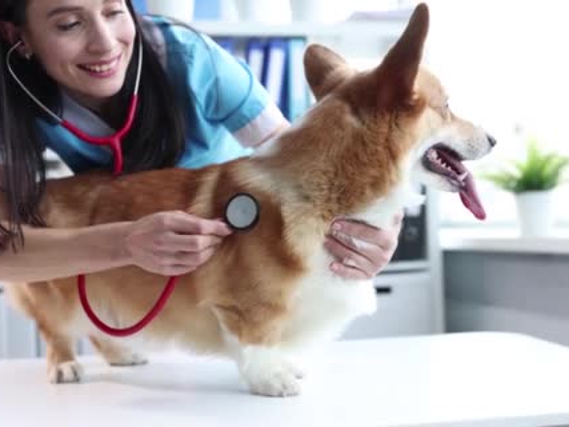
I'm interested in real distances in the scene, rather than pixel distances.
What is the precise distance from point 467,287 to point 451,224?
1.09ft

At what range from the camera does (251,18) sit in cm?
271

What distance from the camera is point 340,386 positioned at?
1014 millimetres

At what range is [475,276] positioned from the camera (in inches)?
101

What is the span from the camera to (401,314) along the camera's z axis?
2586mm

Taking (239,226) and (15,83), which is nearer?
(239,226)

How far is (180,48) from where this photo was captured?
1326 millimetres

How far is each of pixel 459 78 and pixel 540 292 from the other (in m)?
0.98

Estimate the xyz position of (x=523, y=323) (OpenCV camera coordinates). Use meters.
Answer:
(0.71, 0.33, 2.24)

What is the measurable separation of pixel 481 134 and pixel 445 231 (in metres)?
1.80

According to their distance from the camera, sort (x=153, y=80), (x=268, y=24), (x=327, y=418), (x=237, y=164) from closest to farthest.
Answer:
(x=327, y=418) → (x=237, y=164) → (x=153, y=80) → (x=268, y=24)

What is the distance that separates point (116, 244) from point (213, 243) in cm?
14

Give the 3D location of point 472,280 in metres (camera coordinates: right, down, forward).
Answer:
(0.65, 0.23, 2.58)

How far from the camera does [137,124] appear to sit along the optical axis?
47.6 inches

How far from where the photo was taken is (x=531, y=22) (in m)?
2.63

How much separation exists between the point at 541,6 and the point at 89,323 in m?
2.09

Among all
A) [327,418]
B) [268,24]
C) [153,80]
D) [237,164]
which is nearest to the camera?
[327,418]

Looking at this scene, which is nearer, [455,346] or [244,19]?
[455,346]

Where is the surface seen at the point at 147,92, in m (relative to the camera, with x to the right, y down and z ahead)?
(-0.22, -0.20, 1.22)

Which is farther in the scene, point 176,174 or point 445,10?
point 445,10

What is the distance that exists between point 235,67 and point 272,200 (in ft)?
1.67

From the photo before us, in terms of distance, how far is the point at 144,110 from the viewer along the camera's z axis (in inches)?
47.9

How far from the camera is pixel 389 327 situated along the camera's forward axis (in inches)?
101
